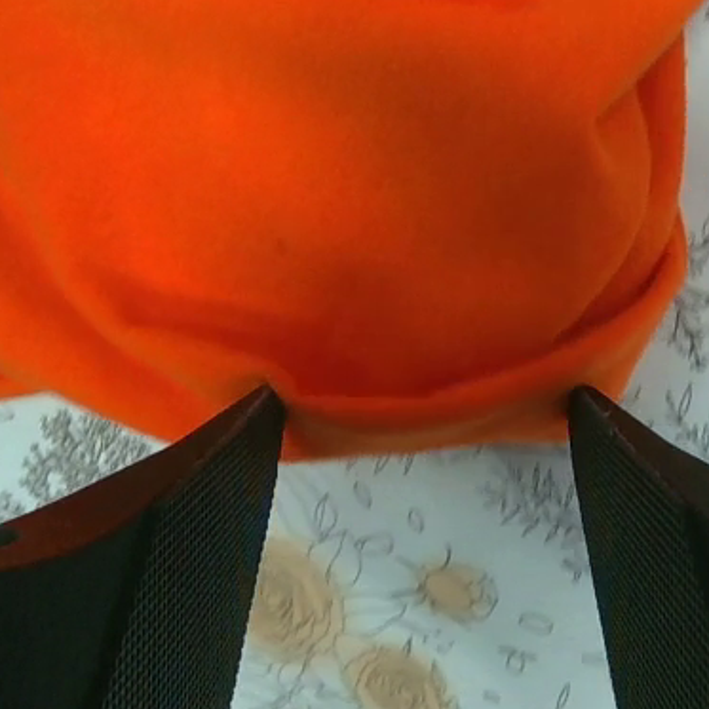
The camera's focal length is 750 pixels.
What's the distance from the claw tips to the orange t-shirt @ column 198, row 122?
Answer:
7.2 cm
